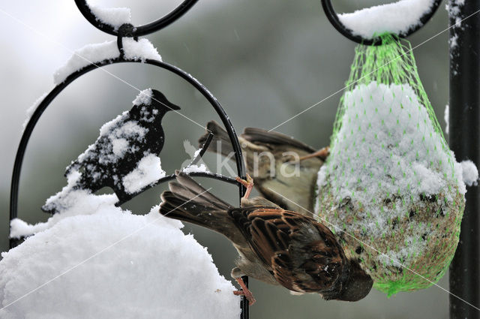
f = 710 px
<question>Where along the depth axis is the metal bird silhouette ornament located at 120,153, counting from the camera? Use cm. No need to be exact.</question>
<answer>45 cm.</answer>
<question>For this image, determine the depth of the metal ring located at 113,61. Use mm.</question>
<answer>441 mm.</answer>
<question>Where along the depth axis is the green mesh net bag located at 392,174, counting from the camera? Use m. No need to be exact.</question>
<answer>0.46 m.</answer>
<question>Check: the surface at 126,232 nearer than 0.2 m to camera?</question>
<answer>No.</answer>
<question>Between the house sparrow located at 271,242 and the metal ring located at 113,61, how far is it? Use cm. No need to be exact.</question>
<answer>15 cm.</answer>
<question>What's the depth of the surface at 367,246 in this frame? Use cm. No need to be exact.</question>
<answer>46 cm.</answer>
